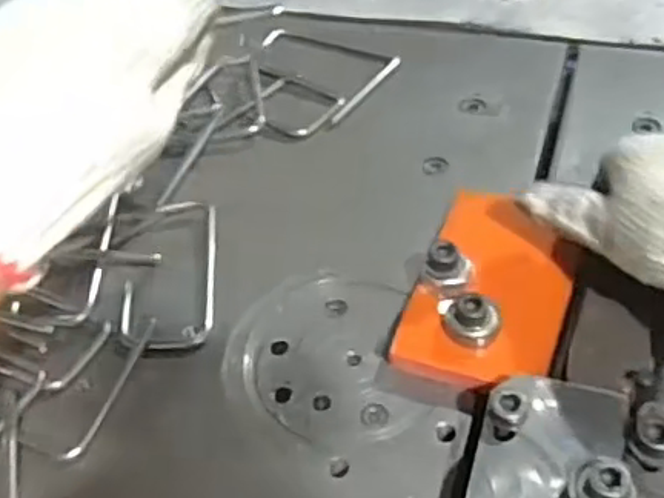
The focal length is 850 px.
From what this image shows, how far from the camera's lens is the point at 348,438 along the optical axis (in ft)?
1.331

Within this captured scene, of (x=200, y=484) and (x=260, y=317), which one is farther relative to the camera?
(x=260, y=317)

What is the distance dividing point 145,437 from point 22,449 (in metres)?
0.058

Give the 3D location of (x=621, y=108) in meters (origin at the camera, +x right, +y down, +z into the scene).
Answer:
(0.190, -0.092, 0.559)

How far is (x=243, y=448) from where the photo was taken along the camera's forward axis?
40.8 centimetres

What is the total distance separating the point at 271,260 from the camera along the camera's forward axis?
0.483m

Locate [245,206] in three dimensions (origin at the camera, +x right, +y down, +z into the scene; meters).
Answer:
(-0.052, -0.025, 0.512)

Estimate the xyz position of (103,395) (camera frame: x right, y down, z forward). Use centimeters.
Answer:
(-11.6, 7.5, 43.3)

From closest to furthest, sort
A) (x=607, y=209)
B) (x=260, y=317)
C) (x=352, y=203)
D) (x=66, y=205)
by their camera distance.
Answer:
(x=66, y=205), (x=607, y=209), (x=260, y=317), (x=352, y=203)

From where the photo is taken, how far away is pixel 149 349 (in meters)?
0.447

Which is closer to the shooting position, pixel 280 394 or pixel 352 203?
pixel 280 394

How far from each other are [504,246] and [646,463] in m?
0.149

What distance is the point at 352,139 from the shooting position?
21.83 inches

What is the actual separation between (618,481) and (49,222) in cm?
24.0

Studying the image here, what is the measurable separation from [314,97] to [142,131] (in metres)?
0.250

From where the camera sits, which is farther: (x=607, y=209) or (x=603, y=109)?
(x=603, y=109)

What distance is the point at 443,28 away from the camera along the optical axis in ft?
2.072

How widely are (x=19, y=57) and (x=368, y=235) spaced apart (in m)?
0.221

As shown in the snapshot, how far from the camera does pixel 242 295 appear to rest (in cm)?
46.9

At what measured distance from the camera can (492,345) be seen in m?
0.423

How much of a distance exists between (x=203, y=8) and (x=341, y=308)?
0.175 meters

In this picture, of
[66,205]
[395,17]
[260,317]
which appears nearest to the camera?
[66,205]

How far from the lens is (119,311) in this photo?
46.7cm
